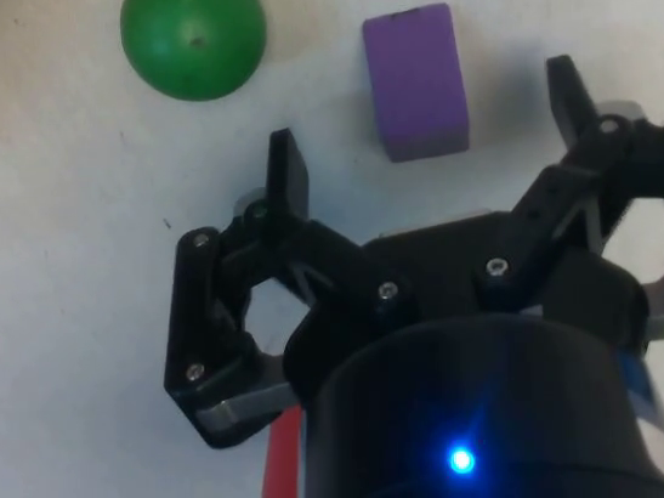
- Planning a pinch grasp on the block: how wide is it, in centimetres? A rough figure will do.
- 3 cm
- Roughly how long would you say the block is, in centimetres? A rough figure will do.
- 5 cm
